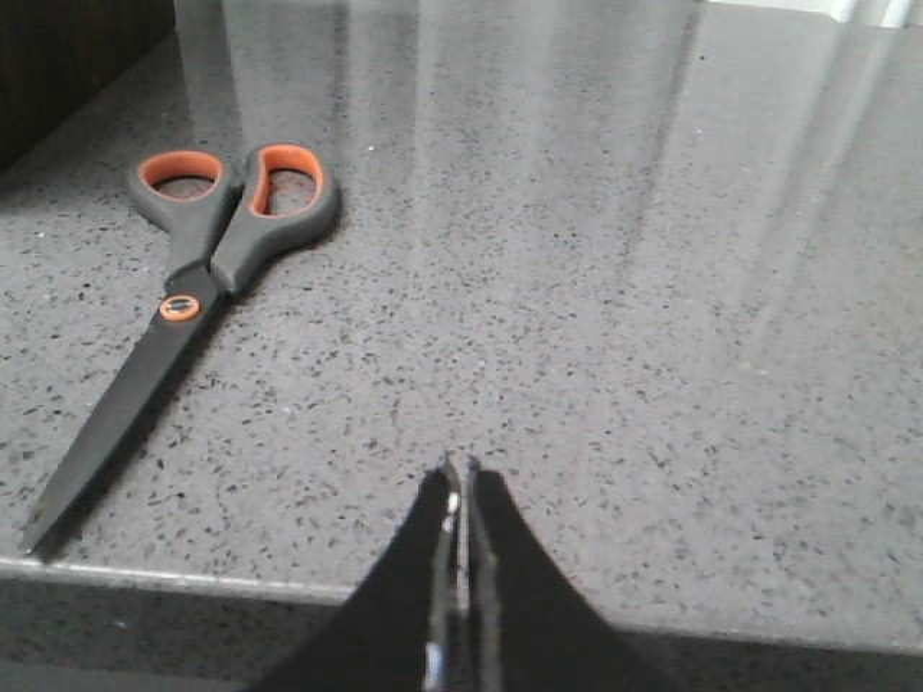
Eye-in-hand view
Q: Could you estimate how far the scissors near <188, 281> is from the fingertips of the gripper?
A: ~11.9 centimetres
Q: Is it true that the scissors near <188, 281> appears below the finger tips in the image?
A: no
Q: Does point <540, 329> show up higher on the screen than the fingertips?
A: yes
